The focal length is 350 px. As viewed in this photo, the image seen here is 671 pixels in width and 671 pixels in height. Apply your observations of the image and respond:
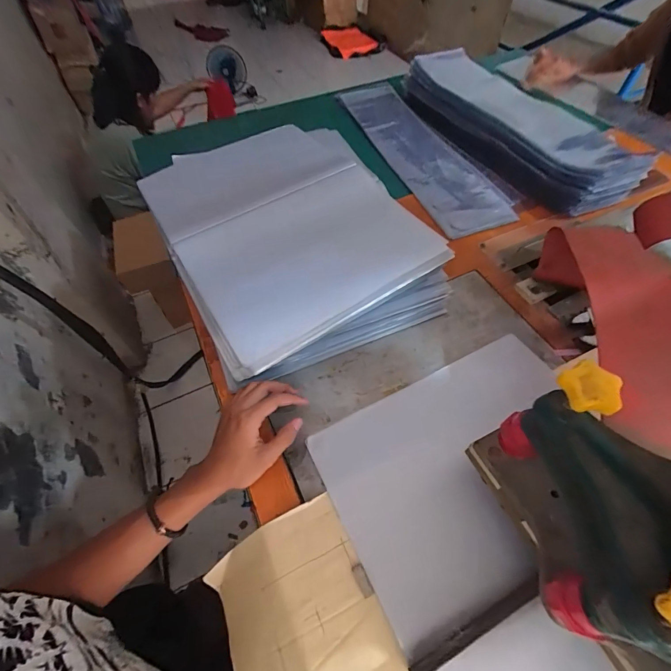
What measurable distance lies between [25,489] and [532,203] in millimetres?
1080

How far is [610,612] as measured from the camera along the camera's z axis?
219 millimetres

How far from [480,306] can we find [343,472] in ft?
1.045

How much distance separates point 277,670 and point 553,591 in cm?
26.3

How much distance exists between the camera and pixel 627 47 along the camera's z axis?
922mm

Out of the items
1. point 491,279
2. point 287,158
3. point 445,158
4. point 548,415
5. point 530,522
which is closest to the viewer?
point 548,415

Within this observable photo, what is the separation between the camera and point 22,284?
738 millimetres

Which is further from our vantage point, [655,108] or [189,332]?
[189,332]

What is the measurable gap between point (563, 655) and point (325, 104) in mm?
1051

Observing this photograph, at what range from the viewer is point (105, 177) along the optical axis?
4.869 feet

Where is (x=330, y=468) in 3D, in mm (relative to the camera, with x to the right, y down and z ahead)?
(-5, 158, 420)

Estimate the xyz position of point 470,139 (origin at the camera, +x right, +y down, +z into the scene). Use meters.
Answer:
(0.292, -0.425, 0.768)

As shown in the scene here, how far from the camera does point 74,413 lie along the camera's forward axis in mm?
921

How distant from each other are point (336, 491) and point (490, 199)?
58.3cm

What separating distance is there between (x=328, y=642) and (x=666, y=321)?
17.37 inches

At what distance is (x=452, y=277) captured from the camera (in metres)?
0.578

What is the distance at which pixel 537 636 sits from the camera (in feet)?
1.062

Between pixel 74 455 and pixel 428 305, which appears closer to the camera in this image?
pixel 428 305

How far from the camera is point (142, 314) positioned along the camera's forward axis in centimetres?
167.9

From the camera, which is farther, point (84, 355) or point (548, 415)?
point (84, 355)

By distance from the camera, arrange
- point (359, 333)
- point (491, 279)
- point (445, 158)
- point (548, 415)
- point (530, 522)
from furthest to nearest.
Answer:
point (445, 158) > point (491, 279) > point (359, 333) > point (530, 522) > point (548, 415)

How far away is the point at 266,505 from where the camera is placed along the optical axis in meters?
0.397

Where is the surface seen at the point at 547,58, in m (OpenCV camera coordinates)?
(0.524, -0.687, 0.877)
